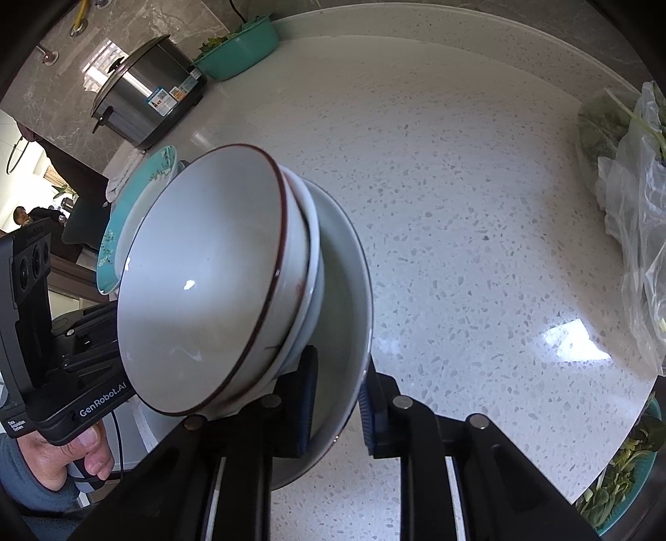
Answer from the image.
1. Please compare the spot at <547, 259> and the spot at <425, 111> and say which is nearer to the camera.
spot at <547, 259>
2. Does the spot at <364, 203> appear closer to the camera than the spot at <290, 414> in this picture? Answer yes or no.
no
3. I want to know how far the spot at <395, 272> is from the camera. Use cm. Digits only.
13.0
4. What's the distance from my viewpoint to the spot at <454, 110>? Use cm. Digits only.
14.2
